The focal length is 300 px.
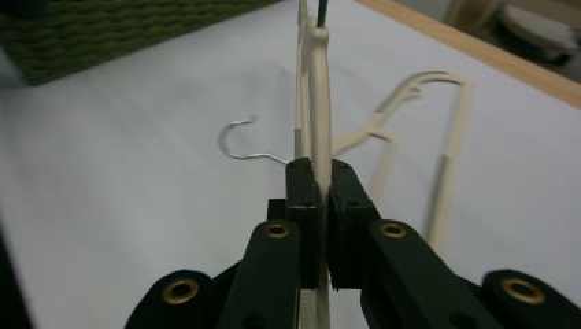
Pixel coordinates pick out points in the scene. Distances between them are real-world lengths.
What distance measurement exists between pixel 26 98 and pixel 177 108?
0.156 meters

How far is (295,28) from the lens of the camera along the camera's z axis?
1.335 ft

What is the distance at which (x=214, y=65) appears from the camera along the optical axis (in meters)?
0.350

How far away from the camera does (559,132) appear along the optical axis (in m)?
0.299

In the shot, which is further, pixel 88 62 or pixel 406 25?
pixel 406 25

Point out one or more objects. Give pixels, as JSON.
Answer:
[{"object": "cream hanger", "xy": [318, 82]}]

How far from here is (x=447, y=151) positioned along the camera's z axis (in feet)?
0.915

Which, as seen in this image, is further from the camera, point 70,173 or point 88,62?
point 88,62

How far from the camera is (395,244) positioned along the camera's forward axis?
0.212ft

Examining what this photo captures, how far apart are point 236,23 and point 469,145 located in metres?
0.327

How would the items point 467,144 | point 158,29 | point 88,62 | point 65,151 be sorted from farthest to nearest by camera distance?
point 158,29, point 88,62, point 467,144, point 65,151

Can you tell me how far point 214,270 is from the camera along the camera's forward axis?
0.204 metres

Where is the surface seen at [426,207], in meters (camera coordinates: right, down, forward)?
(0.111, 0.035, 0.242)

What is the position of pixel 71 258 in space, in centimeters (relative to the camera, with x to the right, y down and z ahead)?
(-15.2, 6.6, 20.6)

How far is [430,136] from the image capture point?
29.1 centimetres

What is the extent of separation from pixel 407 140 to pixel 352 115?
0.059 metres

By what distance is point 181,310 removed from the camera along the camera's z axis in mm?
52

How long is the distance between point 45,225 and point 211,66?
0.732 feet
